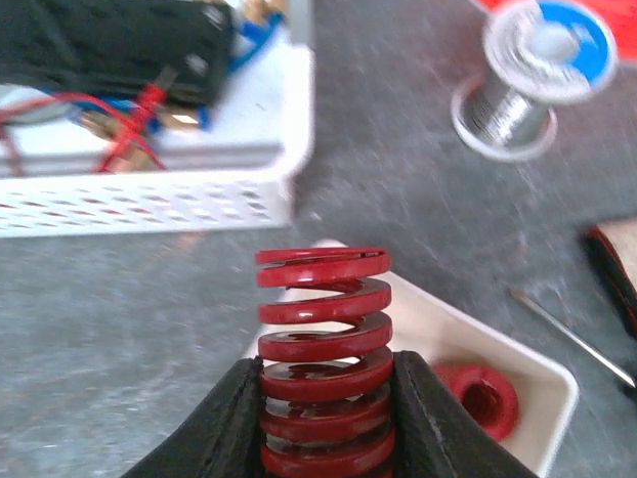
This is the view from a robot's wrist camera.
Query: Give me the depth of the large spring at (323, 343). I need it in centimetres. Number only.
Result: 8.0
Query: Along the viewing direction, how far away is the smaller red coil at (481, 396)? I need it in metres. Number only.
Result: 0.184
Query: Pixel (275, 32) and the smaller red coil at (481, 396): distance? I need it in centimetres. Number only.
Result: 25.5
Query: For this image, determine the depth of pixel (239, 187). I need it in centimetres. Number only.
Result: 17.1
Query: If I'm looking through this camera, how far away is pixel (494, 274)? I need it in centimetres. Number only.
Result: 22.5
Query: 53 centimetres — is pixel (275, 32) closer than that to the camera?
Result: Yes
